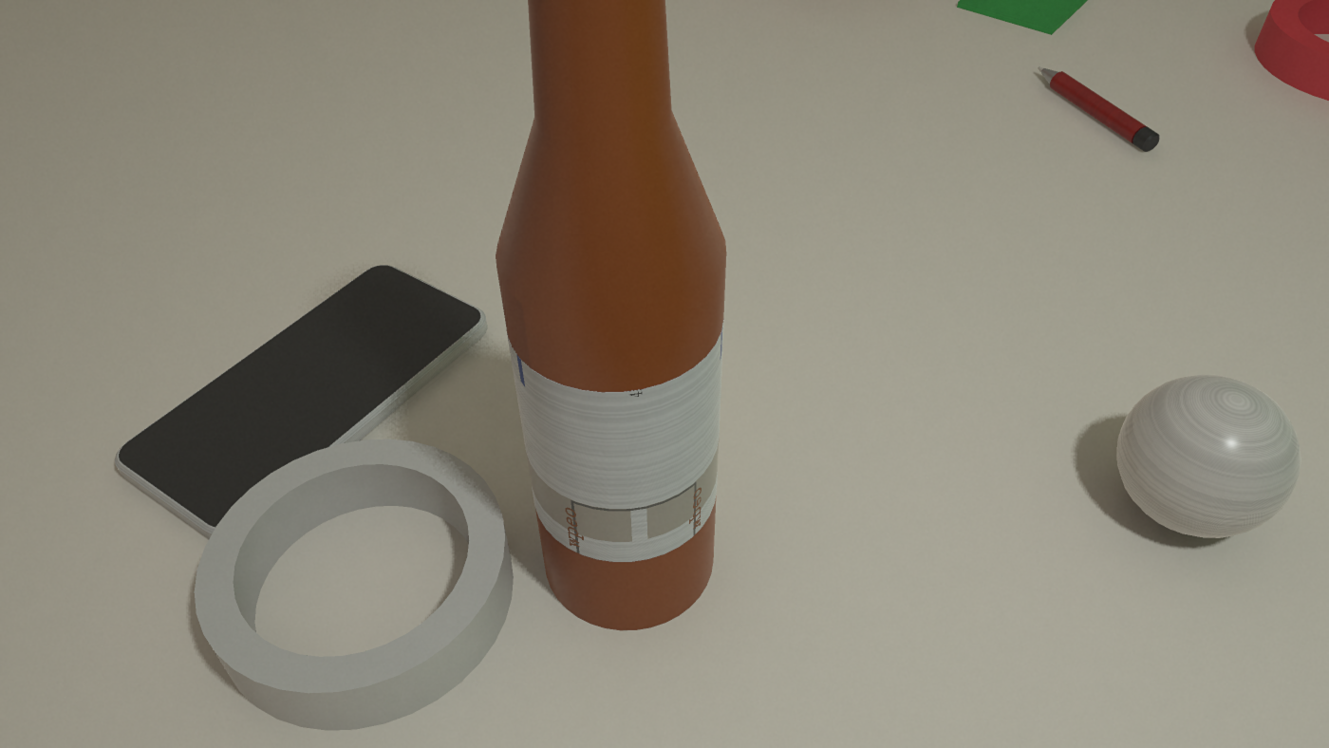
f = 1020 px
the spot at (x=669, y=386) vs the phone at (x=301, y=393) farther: The phone at (x=301, y=393)
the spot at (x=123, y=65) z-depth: 62.0 cm
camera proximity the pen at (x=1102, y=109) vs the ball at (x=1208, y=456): The ball
